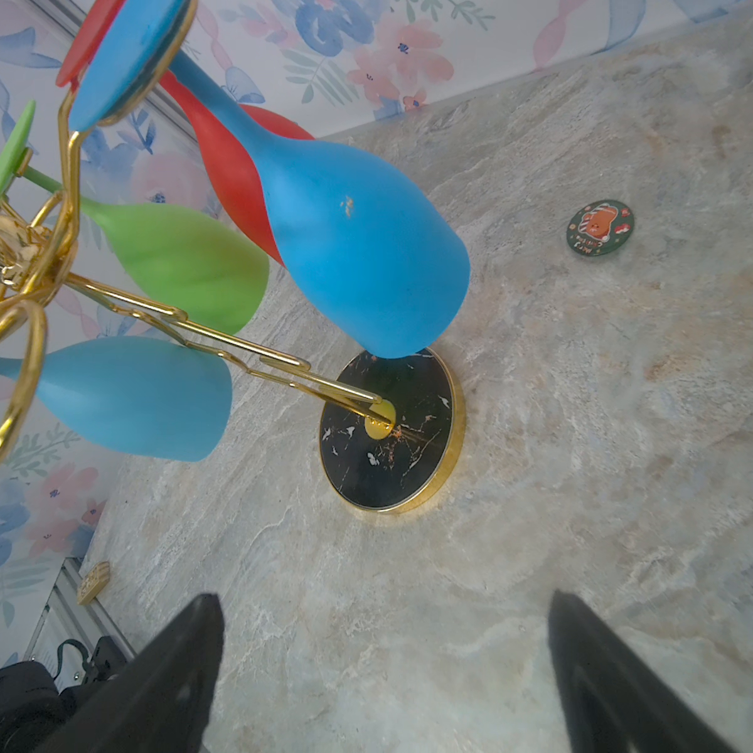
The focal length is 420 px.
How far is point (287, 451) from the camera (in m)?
0.483
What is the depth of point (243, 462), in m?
0.520
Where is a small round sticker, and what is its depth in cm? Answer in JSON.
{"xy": [602, 223], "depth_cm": 34.3}
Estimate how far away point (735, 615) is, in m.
0.235
